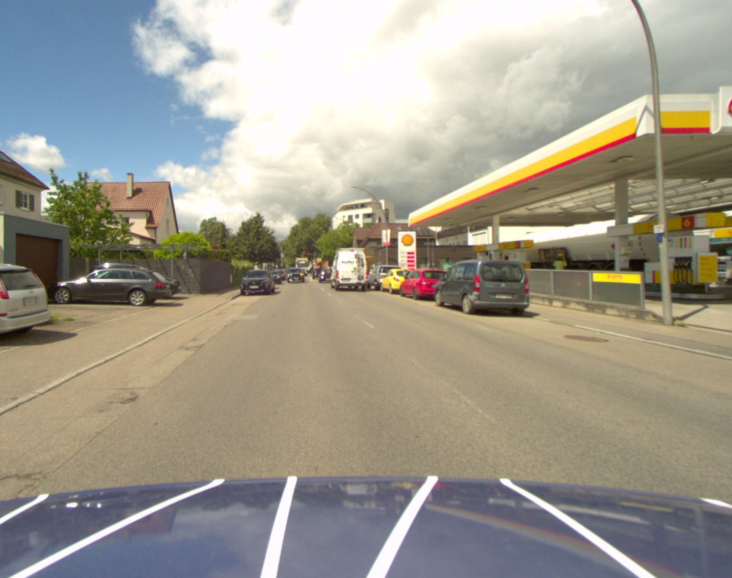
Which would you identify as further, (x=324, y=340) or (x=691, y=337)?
(x=691, y=337)

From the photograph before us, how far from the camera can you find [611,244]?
73.3ft

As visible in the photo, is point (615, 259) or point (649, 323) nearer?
point (649, 323)

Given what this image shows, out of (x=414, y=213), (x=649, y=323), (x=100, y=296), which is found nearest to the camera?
(x=649, y=323)

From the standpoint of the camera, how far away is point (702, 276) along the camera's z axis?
16.2 meters

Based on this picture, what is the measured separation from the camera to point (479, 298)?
13.5 m

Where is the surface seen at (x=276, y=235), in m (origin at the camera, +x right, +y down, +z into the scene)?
(-12.65, -7.21, 54.74)

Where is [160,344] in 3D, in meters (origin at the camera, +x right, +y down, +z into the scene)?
(-4.84, 1.30, 8.98)

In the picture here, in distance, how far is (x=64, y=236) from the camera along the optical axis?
16212 millimetres

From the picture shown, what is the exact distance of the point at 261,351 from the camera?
8.21m

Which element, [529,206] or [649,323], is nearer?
[649,323]

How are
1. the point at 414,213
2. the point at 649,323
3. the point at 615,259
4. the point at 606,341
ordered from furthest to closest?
the point at 414,213 > the point at 615,259 > the point at 649,323 > the point at 606,341

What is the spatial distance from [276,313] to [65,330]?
697 cm

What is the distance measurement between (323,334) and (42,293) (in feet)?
21.1

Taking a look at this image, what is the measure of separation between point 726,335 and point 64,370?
14080mm

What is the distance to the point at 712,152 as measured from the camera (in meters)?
15.4

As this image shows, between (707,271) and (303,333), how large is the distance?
555 inches

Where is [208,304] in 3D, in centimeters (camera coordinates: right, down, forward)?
(-721, 70, 1772)

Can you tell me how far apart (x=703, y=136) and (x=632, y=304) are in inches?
191

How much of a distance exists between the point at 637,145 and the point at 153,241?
36305mm

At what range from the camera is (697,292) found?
16.5m

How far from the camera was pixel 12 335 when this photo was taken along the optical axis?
22.3 feet

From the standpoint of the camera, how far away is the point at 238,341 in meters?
9.07
